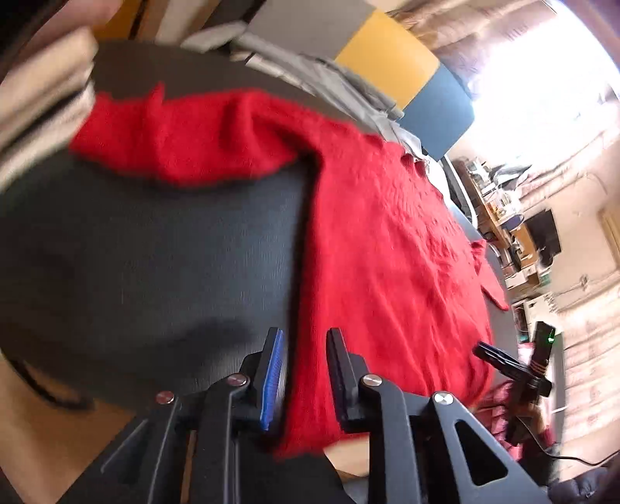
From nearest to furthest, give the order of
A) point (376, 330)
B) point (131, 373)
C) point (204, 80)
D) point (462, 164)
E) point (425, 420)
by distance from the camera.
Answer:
point (425, 420) < point (131, 373) < point (376, 330) < point (204, 80) < point (462, 164)

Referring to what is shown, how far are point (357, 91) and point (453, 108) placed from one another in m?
0.594

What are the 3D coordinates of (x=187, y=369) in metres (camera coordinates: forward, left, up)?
(0.133, 0.076, -0.064)

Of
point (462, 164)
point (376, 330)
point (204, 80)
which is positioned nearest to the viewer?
point (376, 330)

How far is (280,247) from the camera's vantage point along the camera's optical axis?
0.203 meters

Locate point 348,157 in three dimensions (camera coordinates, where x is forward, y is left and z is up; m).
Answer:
(0.282, -0.057, 0.147)

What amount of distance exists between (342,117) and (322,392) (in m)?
0.443

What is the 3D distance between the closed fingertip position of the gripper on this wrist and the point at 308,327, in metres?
0.042

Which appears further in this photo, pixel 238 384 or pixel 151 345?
pixel 151 345

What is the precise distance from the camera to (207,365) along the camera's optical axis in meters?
0.141

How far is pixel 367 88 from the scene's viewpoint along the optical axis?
26.59 inches

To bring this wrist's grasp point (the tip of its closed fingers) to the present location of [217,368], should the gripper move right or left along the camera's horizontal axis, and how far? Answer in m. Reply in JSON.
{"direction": "left", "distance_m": 0.057}

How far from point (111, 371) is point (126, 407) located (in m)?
0.025

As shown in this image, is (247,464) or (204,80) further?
(204,80)

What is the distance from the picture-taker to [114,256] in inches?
5.26

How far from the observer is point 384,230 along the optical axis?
249 mm

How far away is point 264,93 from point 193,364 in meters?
0.380

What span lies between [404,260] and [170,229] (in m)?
0.225

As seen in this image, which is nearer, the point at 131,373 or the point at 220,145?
the point at 131,373

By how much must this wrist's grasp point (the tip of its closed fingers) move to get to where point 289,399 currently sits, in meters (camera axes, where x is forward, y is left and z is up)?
(0.017, 0.010, -0.053)

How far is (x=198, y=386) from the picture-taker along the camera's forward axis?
5.18 inches

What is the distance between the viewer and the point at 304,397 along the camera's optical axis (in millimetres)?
144

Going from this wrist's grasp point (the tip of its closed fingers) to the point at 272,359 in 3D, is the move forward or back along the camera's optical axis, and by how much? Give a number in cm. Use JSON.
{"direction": "back", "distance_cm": 4.0}

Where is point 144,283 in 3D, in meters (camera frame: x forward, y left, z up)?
(0.140, 0.111, -0.008)

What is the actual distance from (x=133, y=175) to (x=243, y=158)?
0.108 meters

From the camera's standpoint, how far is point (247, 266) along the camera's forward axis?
0.182m

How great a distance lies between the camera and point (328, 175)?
9.90 inches
